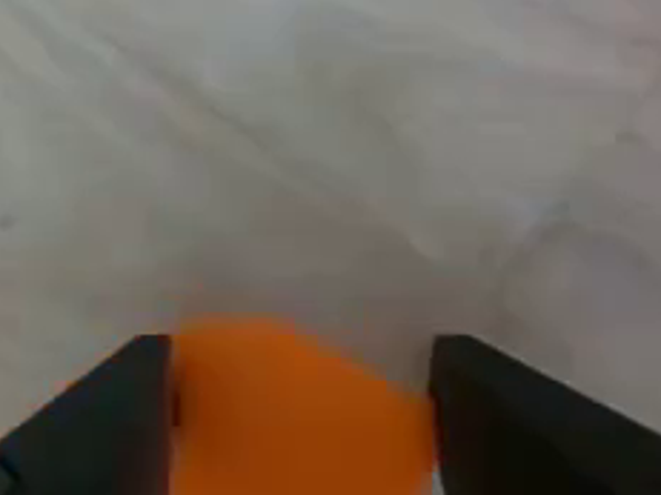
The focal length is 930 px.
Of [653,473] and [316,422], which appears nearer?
[653,473]

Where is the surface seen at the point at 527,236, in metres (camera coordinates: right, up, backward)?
(0.022, 0.001, -0.108)

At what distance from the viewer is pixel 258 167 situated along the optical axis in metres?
0.106

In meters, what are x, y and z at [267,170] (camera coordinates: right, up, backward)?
(-0.008, 0.009, -0.106)

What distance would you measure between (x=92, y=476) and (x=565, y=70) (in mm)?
68

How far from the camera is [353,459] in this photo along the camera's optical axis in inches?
4.17

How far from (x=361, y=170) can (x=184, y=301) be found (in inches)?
1.00

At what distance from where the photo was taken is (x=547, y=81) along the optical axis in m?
0.106

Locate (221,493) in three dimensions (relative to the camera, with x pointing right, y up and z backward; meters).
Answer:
(-0.013, -0.028, -0.106)

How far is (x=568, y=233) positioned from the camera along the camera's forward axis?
0.354 ft

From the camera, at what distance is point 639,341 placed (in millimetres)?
110

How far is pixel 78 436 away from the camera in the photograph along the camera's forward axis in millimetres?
76

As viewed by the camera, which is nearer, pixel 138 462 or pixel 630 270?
pixel 138 462

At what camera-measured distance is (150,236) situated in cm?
10.6

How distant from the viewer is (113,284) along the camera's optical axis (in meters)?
0.107

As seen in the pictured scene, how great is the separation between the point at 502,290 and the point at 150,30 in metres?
0.050

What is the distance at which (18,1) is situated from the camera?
0.102 metres

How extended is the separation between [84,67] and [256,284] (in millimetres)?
32

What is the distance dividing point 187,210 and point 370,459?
35 millimetres
